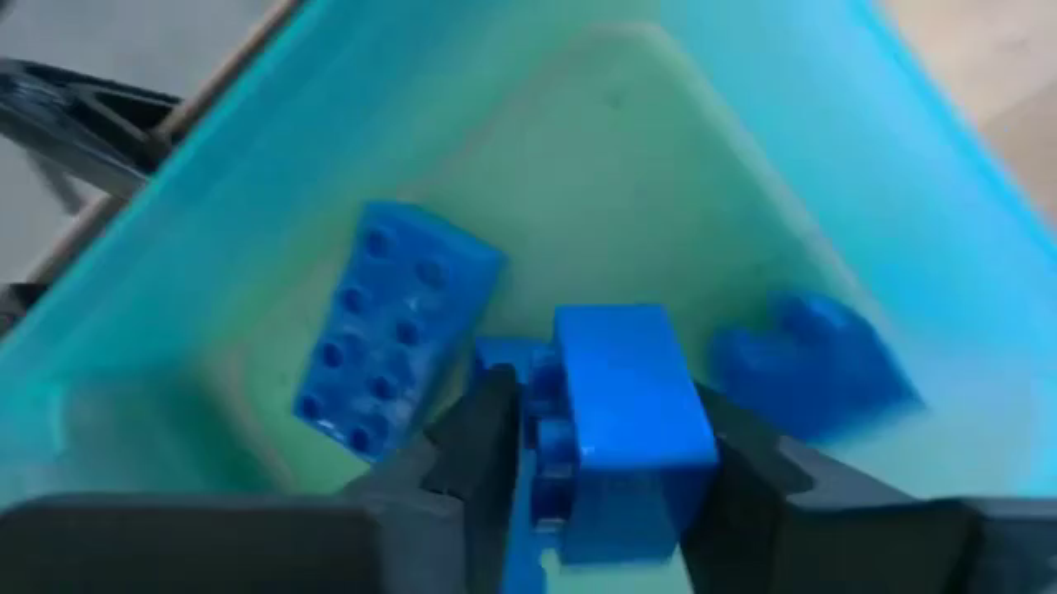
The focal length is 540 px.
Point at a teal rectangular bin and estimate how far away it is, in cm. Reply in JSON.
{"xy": [702, 154], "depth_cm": 13.4}
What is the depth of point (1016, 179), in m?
0.119
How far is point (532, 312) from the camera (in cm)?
14.9
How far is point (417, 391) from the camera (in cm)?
13.3
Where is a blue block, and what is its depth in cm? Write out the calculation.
Location: (420, 274)
Endpoints: (332, 302), (446, 362)
Apparent size = sqrt((446 - 332)**2 + (362 - 302)**2) = 129 px
Actual size ~ 3.3 cm
Distance = focal length * actual size / apparent size = 540 * 3.3 / 129 = 13.8 cm
